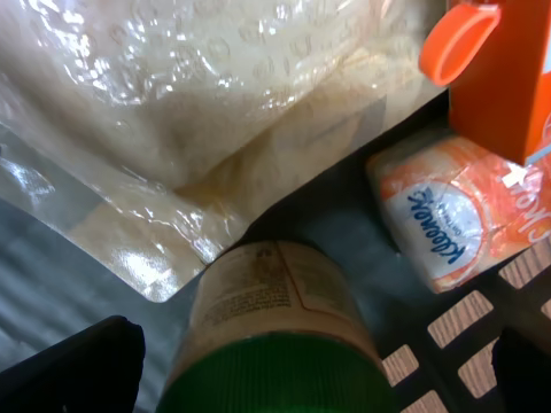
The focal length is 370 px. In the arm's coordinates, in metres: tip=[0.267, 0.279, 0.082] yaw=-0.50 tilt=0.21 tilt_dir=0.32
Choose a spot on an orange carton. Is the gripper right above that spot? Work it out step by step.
Orange carton: at (520, 69)
Going straight down, the gripper lands at: (311, 339)
Offset right in the image: about 0.047 m
Offset up in the image: about 0.067 m
Image right, in the arm's axes = (cos(yaw), sin(yaw)) = (cos(-0.50), sin(-0.50)) = (0.878, -0.479)
Image up, in the arm's axes = (-sin(yaw), cos(yaw)) = (0.479, 0.878)
Move = offset right * image right + offset up * image up = 0.047 * (0.878, -0.479) + 0.067 * (0.479, 0.878) = (0.073, 0.036) m
Target = tip + move = (0.267, 0.279) + (0.073, 0.036) = (0.340, 0.315) m
Length of the move = sqrt(0.073^2 + 0.036^2) = 0.081 m
Lined up (within 0.02 m)? 0.081 >= 0.02, so no
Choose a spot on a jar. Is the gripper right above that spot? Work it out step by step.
Jar: at (273, 304)
Going straight down, the gripper lands at: (311, 339)
Offset right in the image: about -0.010 m
Offset up in the image: about 0.007 m
Image right, in the arm's axes = (cos(yaw), sin(yaw)) = (cos(-0.50), sin(-0.50)) = (0.878, -0.479)
Image up, in the arm's axes = (-sin(yaw), cos(yaw)) = (0.479, 0.878)
Move = offset right * image right + offset up * image up = -0.010 * (0.878, -0.479) + 0.007 * (0.479, 0.878) = (-0.005, 0.011) m
Target = tip + move = (0.267, 0.279) + (-0.005, 0.011) = (0.262, 0.290) m
Length of the move = sqrt((-0.005)^2 + 0.011^2) = 0.012 m
Lined up (within 0.02 m)? 0.012 < 0.02, so yes
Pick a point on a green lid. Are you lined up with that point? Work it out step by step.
Green lid: at (279, 384)
Going straight down, the gripper lands at: (311, 339)
Offset right in the image: about -0.010 m
Offset up in the image: about 0.005 m (as if seen from straight overhead; perspective puts the point's pixel below the landing spot)
Image right, in the arm's axes = (cos(yaw), sin(yaw)) = (cos(-0.50), sin(-0.50)) = (0.878, -0.479)
Image up, in the arm's axes = (-sin(yaw), cos(yaw)) = (0.479, 0.878)
Move = offset right * image right + offset up * image up = -0.010 * (0.878, -0.479) + 0.005 * (0.479, 0.878) = (-0.006, 0.009) m
Target = tip + move = (0.267, 0.279) + (-0.006, 0.009) = (0.261, 0.288) m
Length of the move = sqrt((-0.006)^2 + 0.009^2) = 0.011 m
Lined up (within 0.02 m)? 0.011 < 0.02, so yes
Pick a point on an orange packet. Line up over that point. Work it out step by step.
Orange packet: at (480, 212)
Going straight down, the gripper lands at: (311, 339)
Offset right in the image: about 0.059 m
Offset up in the image: about 0.023 m
Image right, in the arm's axes = (cos(yaw), sin(yaw)) = (cos(-0.50), sin(-0.50)) = (0.878, -0.479)
Image up, in the arm's axes = (-sin(yaw), cos(yaw)) = (0.479, 0.878)
Move = offset right * image right + offset up * image up = 0.059 * (0.878, -0.479) + 0.023 * (0.479, 0.878) = (0.063, -0.008) m
Target = tip + move = (0.267, 0.279) + (0.063, -0.008) = (0.330, 0.271) m
Length of the move = sqrt(0.063^2 + (-0.008)^2) = 0.064 m
Lined up already (within 0.02 m)? 0.064 >= 0.02, so no
